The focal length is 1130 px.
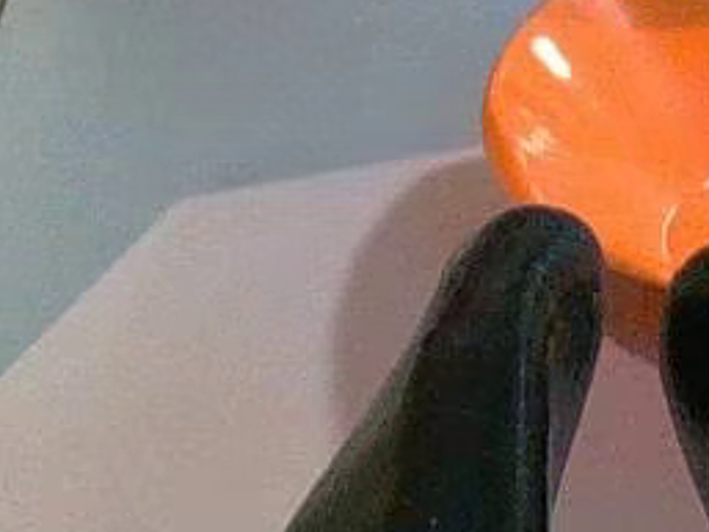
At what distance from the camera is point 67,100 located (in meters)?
0.480

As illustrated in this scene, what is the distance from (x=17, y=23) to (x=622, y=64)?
33.3 cm

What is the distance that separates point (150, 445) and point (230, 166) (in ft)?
0.466

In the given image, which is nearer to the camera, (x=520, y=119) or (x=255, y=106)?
(x=520, y=119)

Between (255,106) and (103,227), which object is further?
(255,106)

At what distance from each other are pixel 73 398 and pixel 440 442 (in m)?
0.259

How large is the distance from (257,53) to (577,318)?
41.5cm

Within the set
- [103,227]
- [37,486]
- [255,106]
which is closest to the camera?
[37,486]

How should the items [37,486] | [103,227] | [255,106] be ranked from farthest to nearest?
[255,106]
[103,227]
[37,486]

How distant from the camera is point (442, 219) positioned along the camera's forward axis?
356 millimetres

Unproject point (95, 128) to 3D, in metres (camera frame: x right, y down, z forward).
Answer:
(-0.098, -0.053, 0.454)

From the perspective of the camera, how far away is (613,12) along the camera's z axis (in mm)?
344

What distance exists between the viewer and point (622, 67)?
1.109 ft

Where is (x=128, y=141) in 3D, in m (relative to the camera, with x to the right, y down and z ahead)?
(-0.083, -0.047, 0.438)

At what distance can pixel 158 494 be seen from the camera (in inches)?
11.00

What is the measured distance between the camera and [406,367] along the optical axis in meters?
0.081

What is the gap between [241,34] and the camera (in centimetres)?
51.4

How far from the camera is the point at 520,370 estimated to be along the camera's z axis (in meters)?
0.075

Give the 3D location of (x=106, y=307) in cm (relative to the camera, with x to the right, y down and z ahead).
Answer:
(-7.1, 1.2, 34.8)

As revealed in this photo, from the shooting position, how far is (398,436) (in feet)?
0.232

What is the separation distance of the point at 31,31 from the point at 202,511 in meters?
0.342

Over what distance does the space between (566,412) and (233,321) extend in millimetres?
246

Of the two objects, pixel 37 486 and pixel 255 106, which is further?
pixel 255 106
